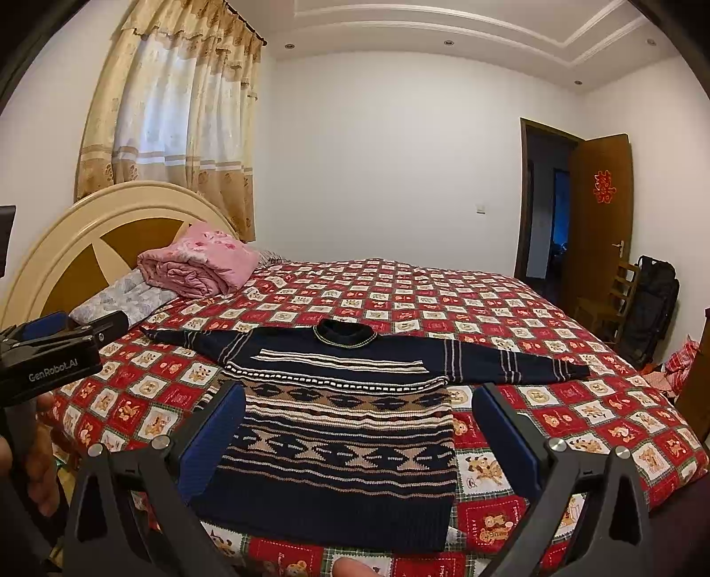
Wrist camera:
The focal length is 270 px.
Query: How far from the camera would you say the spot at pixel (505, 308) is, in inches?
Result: Around 38.9 in.
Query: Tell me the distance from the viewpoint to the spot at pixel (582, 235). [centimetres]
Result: I'd estimate 211.3 cm.
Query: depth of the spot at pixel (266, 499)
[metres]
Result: Roughly 0.275 m.
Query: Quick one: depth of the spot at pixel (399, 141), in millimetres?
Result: It's 2121 mm away.
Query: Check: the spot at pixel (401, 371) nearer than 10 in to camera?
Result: No.
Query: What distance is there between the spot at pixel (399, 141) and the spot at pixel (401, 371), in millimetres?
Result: They're about 2252 mm apart.
